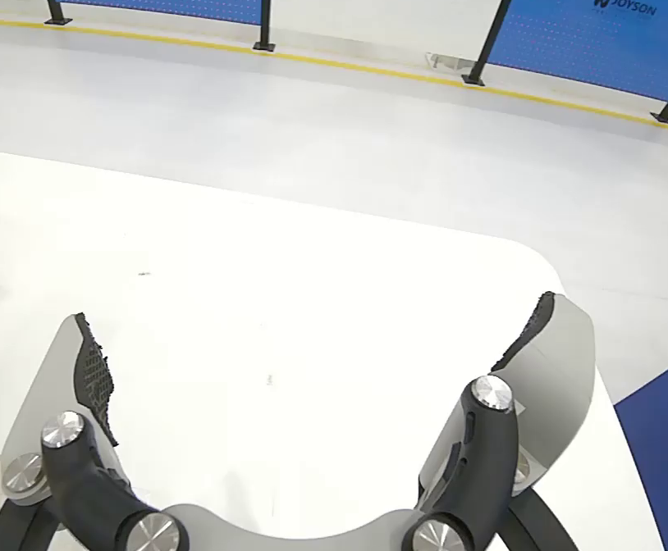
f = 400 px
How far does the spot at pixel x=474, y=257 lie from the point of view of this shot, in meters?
The camera is 0.452 meters from the spot at pixel x=474, y=257.
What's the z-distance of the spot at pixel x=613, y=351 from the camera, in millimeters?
Its depth is about 1290 millimeters.
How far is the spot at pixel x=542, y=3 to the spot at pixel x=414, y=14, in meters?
Approximately 0.773 meters.
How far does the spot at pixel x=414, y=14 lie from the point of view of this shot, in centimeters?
I'd say 240.3 centimeters.
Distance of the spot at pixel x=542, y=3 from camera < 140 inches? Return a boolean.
True
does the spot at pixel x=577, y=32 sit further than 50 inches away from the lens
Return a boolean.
True
